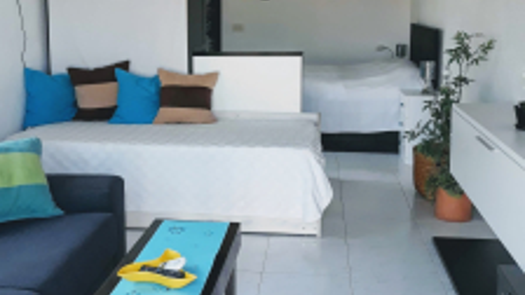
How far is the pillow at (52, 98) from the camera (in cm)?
443.9
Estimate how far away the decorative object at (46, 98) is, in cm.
443.9
